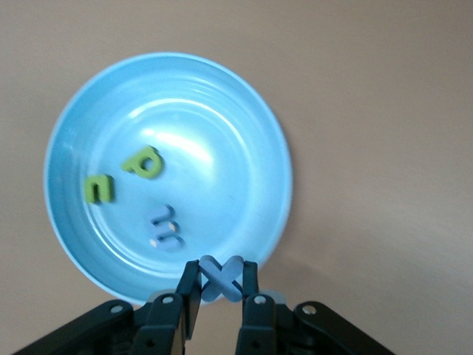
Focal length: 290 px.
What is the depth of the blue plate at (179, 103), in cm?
23.4
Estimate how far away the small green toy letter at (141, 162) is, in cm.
24.0
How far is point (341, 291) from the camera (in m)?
0.233
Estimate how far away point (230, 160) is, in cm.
24.0
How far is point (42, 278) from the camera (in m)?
0.264
